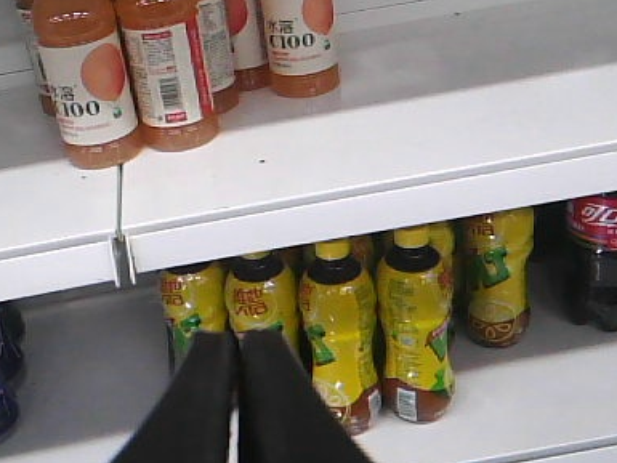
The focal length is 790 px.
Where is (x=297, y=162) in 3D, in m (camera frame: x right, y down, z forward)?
(-0.009, -0.053, 0.606)

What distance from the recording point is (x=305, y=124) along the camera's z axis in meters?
0.66

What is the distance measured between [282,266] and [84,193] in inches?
7.63

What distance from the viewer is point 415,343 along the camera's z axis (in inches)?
28.23

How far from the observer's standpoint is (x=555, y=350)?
33.15 inches

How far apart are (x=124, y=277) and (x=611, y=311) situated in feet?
1.73

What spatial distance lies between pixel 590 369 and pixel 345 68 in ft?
1.25

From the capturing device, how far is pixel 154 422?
9.0cm

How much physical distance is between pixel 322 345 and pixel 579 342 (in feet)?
0.97

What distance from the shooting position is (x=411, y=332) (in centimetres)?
71.2

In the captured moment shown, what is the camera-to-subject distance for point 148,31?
1.923 feet

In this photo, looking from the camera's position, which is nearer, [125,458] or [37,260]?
[125,458]

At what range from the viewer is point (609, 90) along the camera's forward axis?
66.1 centimetres

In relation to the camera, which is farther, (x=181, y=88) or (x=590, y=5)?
(x=590, y=5)

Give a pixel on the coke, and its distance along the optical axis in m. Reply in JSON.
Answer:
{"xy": [611, 255], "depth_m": 0.807}

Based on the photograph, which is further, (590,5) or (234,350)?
(590,5)

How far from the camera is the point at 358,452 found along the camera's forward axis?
0.277 ft

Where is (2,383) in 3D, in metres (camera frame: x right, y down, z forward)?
(-0.309, 0.154, 0.790)
